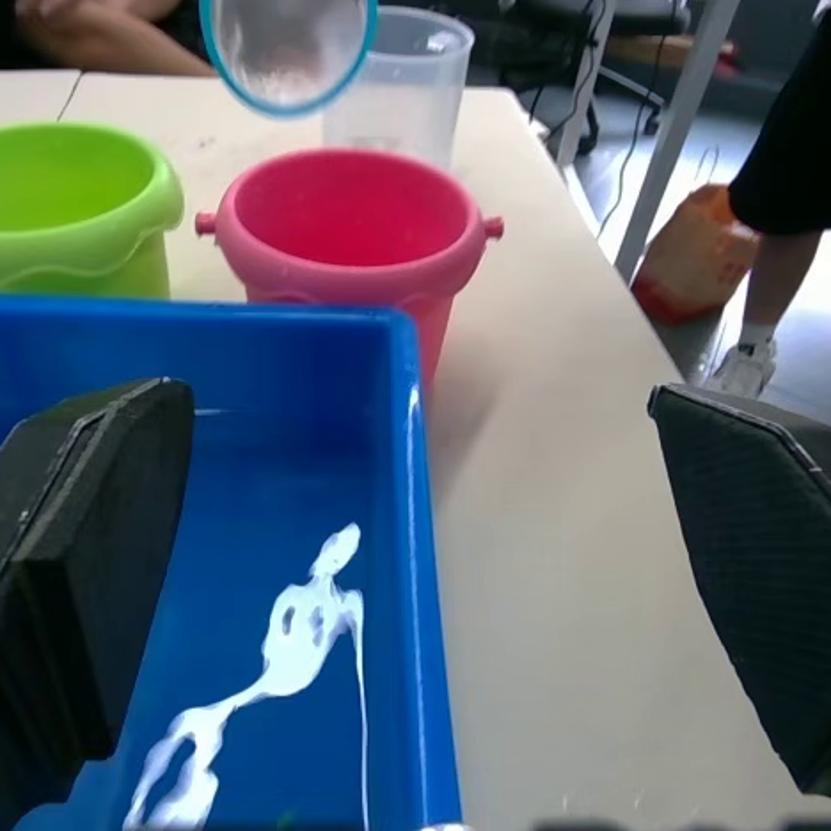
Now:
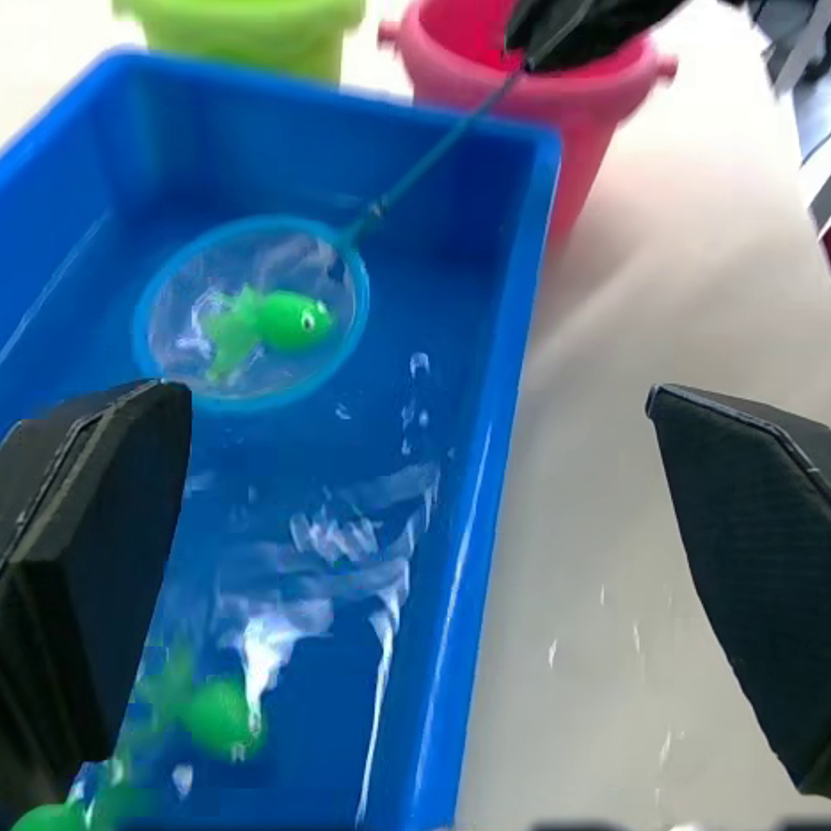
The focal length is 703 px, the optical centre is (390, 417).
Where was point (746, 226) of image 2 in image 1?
[581, 333]
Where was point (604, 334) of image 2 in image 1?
[481, 478]
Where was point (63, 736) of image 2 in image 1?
on the gripper
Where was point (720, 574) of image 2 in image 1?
on the gripper
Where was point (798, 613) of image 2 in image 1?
on the gripper
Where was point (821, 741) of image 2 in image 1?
on the gripper
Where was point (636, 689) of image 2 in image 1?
out of view
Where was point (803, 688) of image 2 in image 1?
on the gripper
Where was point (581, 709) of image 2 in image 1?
out of view
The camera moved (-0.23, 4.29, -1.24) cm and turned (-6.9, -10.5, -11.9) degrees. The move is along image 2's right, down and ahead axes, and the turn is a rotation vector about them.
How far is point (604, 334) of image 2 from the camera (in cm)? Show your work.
Same point in image 1: (481, 478)
Lens distortion: small
Corrected for the turn = (481, 478) rotated by (6.9, 10.5, 11.9) degrees = (609, 426)
Parallax in y = 426 - 334 = 92 px
Pixels from centre = 426 - 417 = 9 px
Depth = (focal length * move down - pixels from centre * move ahead) / parallax = (703 * 4.29 - 9 * (-1.24)) / 92 = (3015.87 - (-11.16)) / 92 = 3027.03 / 92 = 32.9 cm
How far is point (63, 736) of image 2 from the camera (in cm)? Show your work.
Same point in image 1: it moves with the camera, so can't triangulate
Depth by eye ≈ 6.5 cm
